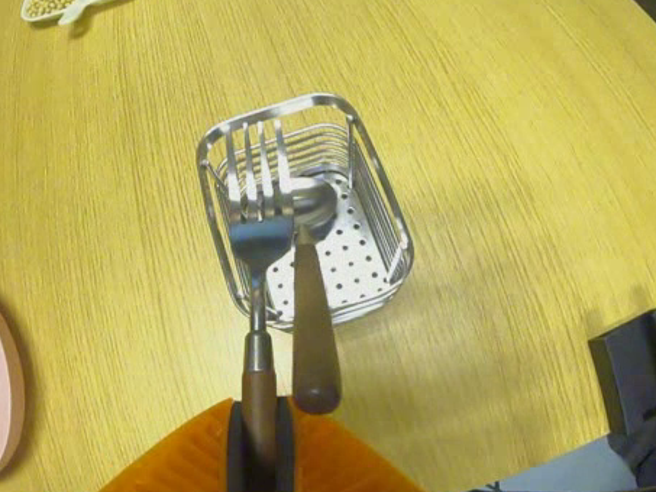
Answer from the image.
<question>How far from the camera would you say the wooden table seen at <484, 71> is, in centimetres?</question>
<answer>33.0 centimetres</answer>
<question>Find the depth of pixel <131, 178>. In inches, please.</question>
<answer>12.8 inches</answer>
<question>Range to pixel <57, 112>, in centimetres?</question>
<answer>35.6 centimetres</answer>
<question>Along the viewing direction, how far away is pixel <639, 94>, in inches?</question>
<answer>12.4 inches</answer>
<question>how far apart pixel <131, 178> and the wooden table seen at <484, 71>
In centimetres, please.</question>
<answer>28.5 centimetres</answer>
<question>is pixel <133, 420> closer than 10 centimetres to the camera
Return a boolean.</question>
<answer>False</answer>
